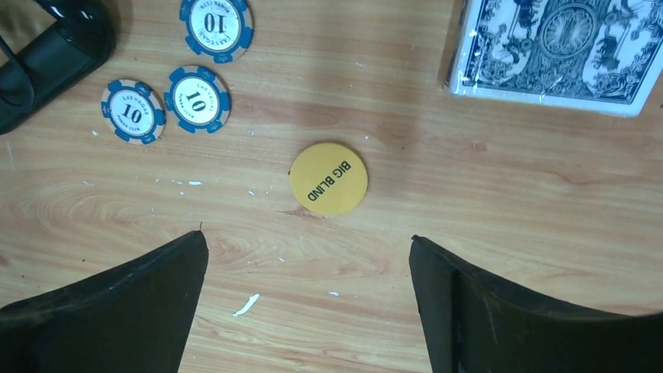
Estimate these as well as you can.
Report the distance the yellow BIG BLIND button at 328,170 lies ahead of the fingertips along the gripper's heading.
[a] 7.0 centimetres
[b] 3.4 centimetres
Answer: [a] 7.0 centimetres
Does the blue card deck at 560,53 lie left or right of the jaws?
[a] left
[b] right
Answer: [b] right
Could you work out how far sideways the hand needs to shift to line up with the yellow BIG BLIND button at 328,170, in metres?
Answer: 0.010 metres to the right
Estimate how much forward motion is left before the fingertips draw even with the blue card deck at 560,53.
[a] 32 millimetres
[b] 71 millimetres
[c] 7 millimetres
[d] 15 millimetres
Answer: [b] 71 millimetres
